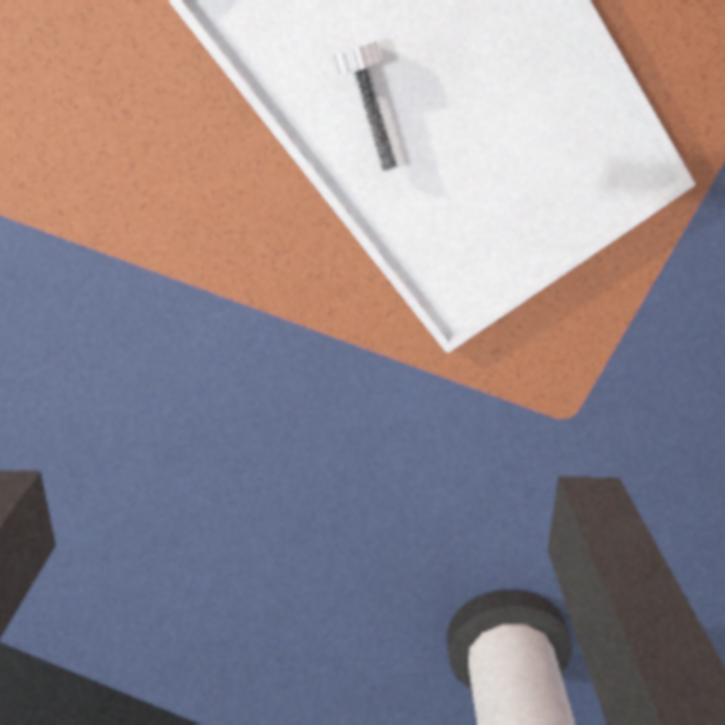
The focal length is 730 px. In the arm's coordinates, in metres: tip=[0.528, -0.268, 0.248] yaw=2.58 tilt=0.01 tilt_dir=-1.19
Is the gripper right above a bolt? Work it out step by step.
Bolt: at (369, 97)
Spot straight below the gripper: (351, 174)
Gap right in the picture: about 0.009 m
Gap up in the picture: about 0.041 m
Picture right, in the arm's axes = (cos(yaw), sin(yaw)) = (cos(2.58), sin(2.58)) = (-0.846, 0.533)
Picture up, in the arm's axes = (-sin(yaw), cos(yaw)) = (-0.533, -0.846)
Move = gap right * picture right + gap up * picture up = 0.009 * (-0.846, 0.533) + 0.041 * (-0.533, -0.846) = (-0.029, -0.030) m
Goal = tip + move = (0.528, -0.268) + (-0.029, -0.030) = (0.499, -0.298) m
Distance to move = sqrt((-0.029)^2 + (-0.030)^2) = 0.042 m
Lined up (within 0.02 m)? 0.042 >= 0.02, so no
